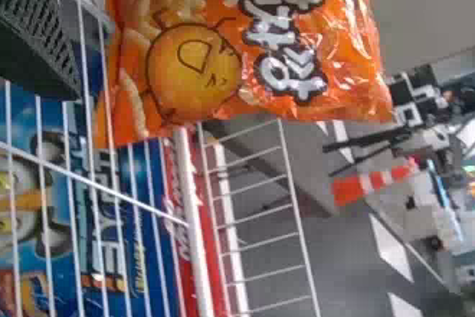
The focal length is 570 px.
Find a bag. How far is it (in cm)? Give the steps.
Pixel: (205, 46)
Endpoints: (108, 63), (378, 39)
Apparent span = sqrt((378 - 108)^2 + (63 - 39)^2) = 271 px
True span ≈ 22.1 cm
Depth = focal length * true span / apparent span = 570 * 22.1 / 271 = 46.5 cm
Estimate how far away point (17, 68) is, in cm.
13.3
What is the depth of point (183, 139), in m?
0.530
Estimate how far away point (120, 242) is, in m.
0.467
